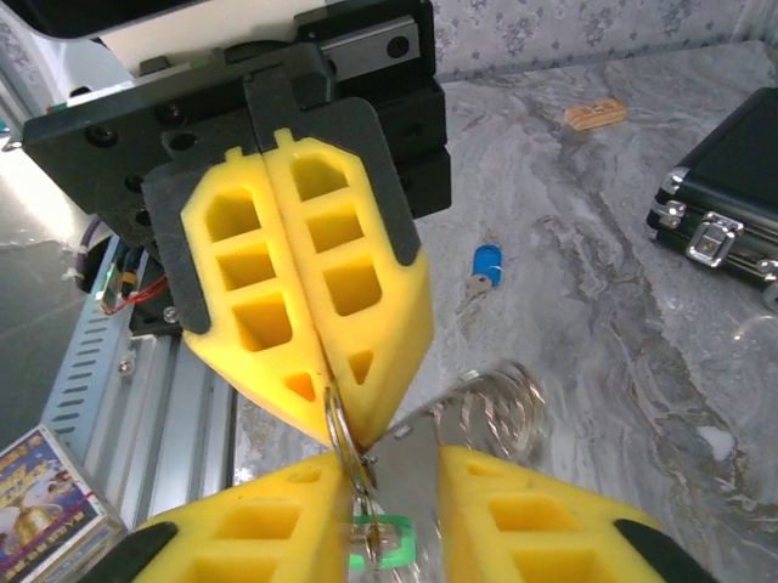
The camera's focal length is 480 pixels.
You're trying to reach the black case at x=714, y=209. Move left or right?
Hmm, right.

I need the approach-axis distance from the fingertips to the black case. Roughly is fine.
0.26 m more.

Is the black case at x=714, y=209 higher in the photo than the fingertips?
Yes.

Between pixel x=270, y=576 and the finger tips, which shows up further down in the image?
In the image, pixel x=270, y=576 appears further down.

